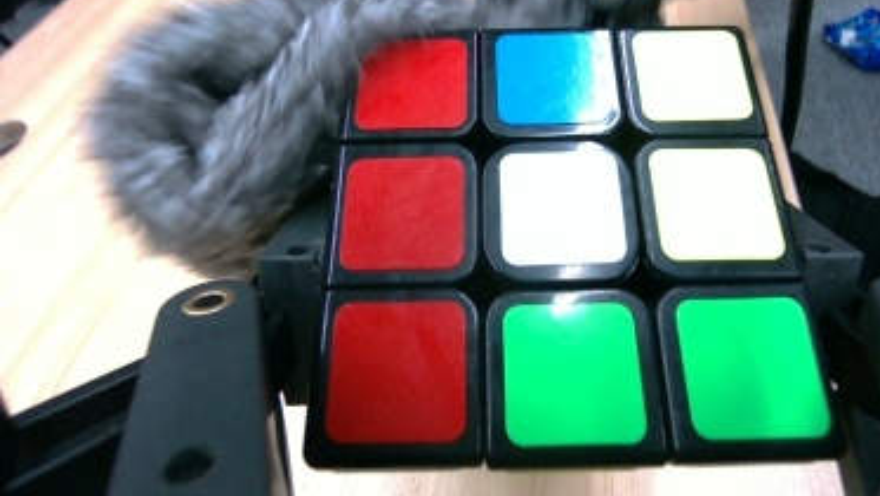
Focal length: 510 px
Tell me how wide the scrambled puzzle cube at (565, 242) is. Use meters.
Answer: Approximately 0.065 meters.
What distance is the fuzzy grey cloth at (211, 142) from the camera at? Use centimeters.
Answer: Approximately 9.6 centimeters.
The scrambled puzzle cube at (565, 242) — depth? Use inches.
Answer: Approximately 2.8 inches.
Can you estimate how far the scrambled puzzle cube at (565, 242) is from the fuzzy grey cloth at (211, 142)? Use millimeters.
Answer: Approximately 70 millimeters.
